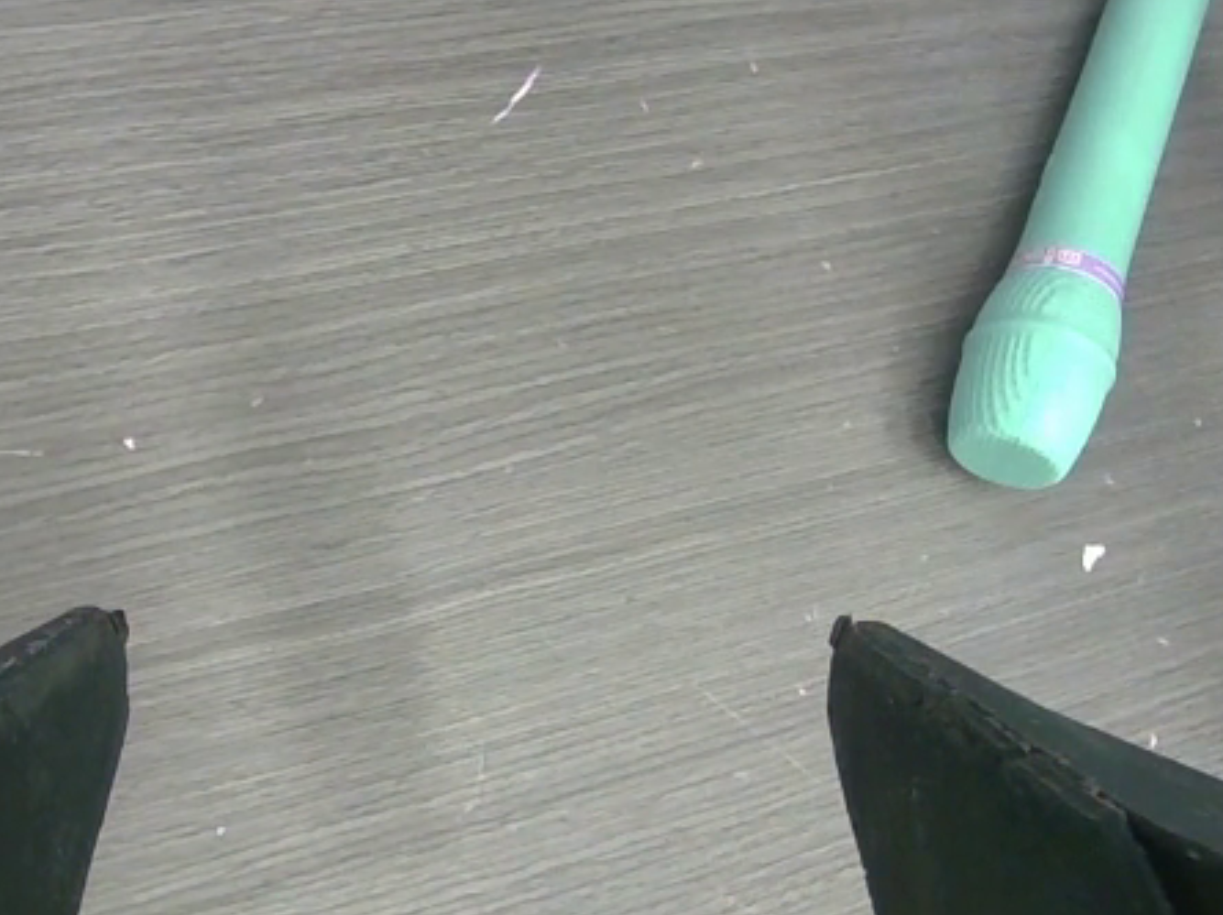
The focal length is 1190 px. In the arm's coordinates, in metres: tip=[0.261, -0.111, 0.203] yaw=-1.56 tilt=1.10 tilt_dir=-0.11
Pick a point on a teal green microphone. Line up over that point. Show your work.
Teal green microphone: pixel (1040, 344)
Where the gripper would land: (322, 692)
Gap right in the picture ≈ 0.205 m
Gap up in the picture ≈ 0.103 m
Picture right, in the arm's axes = (cos(yaw), sin(yaw)) = (cos(-1.56), sin(-1.56)) = (0.011, -1.000)
Picture up, in the arm's axes = (-sin(yaw), cos(yaw)) = (1.000, 0.011)
Move = gap right × picture right + gap up × picture up = 0.205 × (0.011, -1.000) + 0.103 × (1.000, 0.011) = (0.105, -0.204) m
New position = tip + move = (0.261, -0.111) + (0.105, -0.204) = (0.366, -0.315) m
Distance to move = √(0.105² + (-0.204)²) = 0.229 m
Lined up to begin with (within 0.02 m)? 0.229 ≥ 0.02, so no
